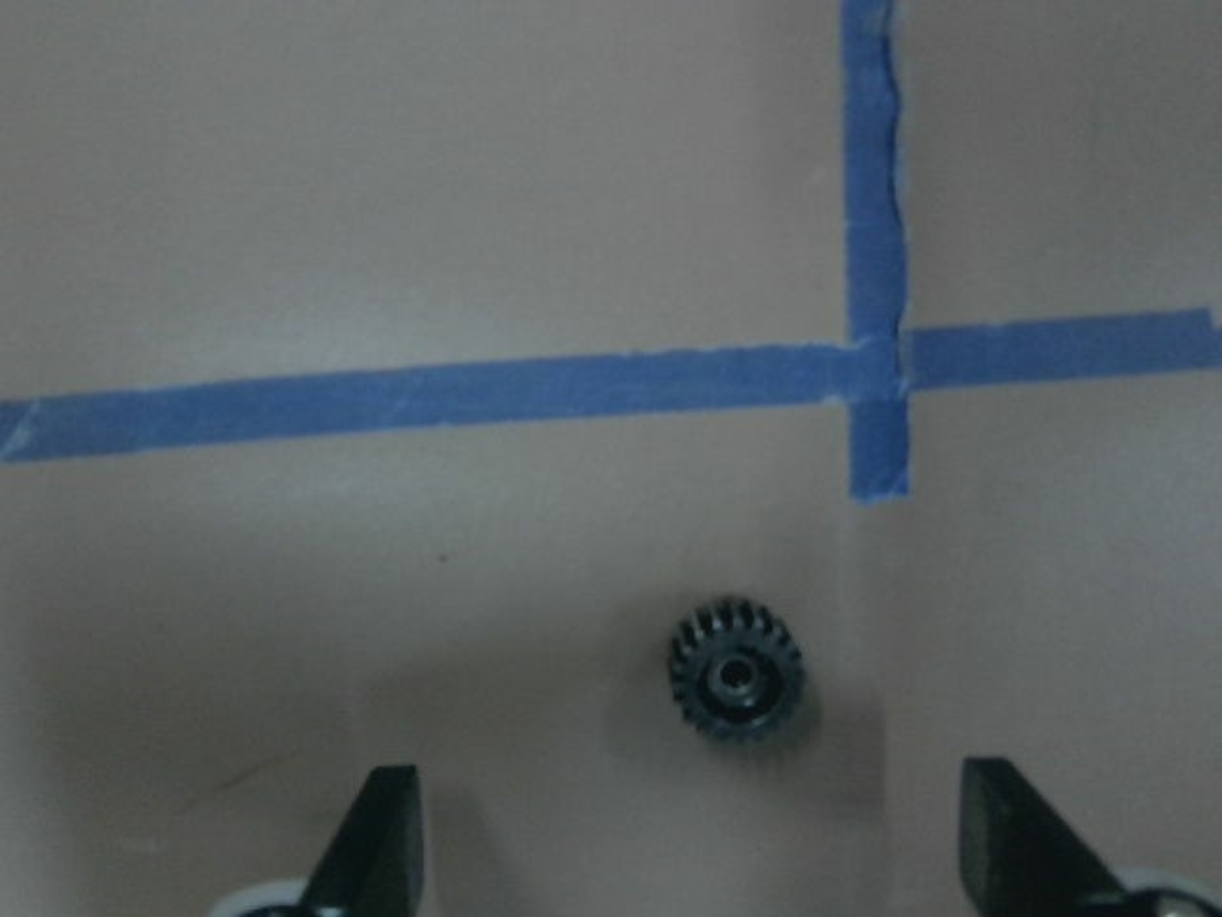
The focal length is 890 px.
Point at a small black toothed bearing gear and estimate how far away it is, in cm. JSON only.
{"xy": [736, 658], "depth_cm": 14.4}
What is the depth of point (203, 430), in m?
0.14
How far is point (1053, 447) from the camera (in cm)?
14.7
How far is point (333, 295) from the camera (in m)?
0.14
